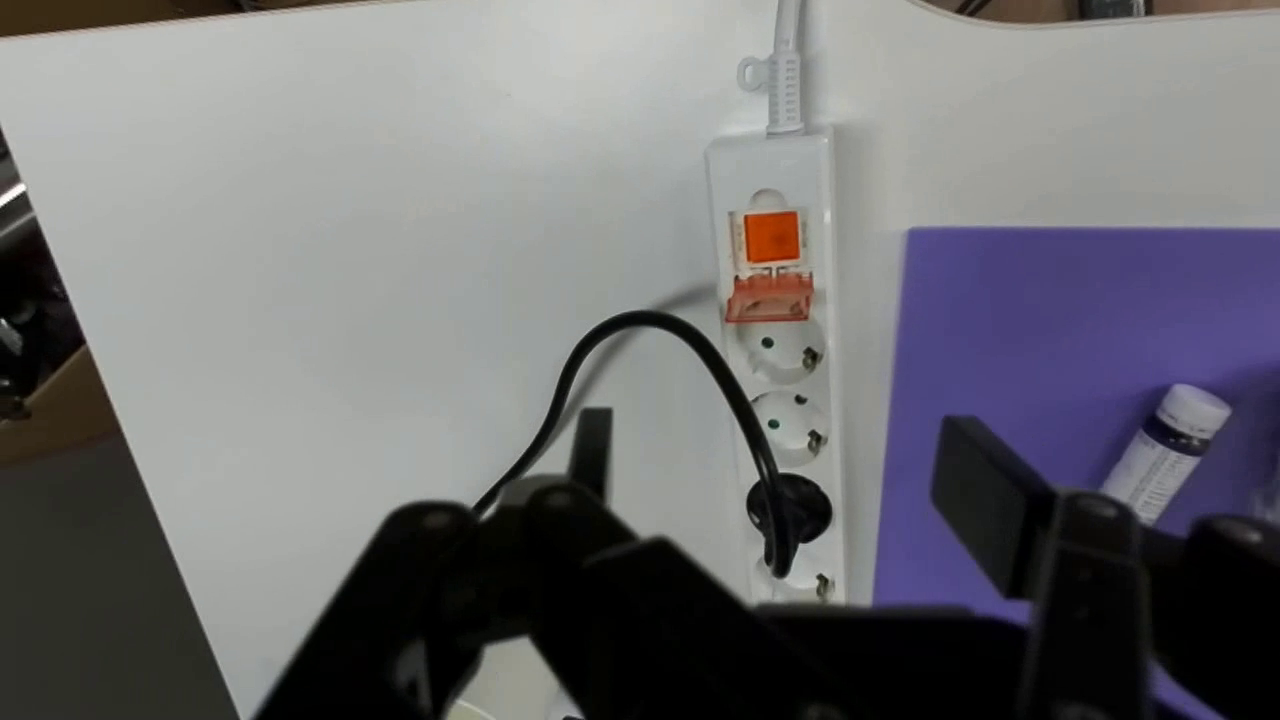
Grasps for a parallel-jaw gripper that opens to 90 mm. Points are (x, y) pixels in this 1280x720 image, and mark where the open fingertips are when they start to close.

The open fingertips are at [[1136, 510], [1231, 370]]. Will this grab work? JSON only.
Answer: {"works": true}

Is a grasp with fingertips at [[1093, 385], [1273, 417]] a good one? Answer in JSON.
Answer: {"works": true}

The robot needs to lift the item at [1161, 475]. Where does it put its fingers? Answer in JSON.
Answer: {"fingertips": [[1099, 507], [1223, 353]]}

